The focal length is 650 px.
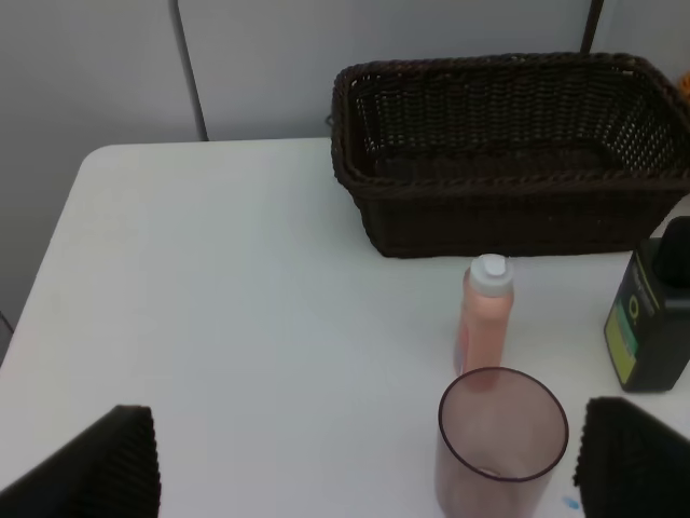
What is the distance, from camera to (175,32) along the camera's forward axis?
2.171 ft

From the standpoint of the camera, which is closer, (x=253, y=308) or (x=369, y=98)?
(x=253, y=308)

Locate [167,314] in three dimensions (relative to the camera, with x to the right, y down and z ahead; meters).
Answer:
(-0.153, 0.043, 0.546)

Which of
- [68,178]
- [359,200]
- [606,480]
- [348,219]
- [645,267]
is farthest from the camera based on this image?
[68,178]

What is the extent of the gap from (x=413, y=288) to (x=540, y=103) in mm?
243

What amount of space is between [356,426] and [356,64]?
15.46 inches

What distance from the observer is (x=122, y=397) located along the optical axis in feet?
1.619

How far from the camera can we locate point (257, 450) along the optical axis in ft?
1.511

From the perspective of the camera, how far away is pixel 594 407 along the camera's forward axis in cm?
11.7

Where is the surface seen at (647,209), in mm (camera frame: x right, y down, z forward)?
(229, -41, 510)

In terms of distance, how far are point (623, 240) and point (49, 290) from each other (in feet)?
1.607

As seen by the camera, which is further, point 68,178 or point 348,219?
point 68,178

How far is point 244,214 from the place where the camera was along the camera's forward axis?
24.76 inches

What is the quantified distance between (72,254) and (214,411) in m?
0.223

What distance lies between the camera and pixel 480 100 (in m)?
0.648

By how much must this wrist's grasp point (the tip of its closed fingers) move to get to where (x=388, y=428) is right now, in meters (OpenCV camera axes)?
(0.023, 0.089, 0.345)

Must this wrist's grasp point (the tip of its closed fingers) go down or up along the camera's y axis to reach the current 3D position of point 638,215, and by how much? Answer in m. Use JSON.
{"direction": "up", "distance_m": 0.067}

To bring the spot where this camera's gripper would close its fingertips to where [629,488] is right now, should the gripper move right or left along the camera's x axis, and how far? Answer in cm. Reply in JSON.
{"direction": "right", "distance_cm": 4.1}

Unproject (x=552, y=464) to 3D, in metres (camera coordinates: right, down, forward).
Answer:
(0.103, 0.103, 0.337)

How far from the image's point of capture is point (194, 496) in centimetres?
43.9

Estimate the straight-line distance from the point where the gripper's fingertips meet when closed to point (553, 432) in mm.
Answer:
277

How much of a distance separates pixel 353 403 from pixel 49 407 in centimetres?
22.5

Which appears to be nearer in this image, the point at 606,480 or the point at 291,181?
the point at 606,480

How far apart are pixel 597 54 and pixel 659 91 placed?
0.238 feet

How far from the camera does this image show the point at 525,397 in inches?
15.21

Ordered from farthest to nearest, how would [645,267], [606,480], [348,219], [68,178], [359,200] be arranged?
[68,178] > [348,219] > [359,200] > [645,267] > [606,480]

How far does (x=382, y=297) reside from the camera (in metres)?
0.552
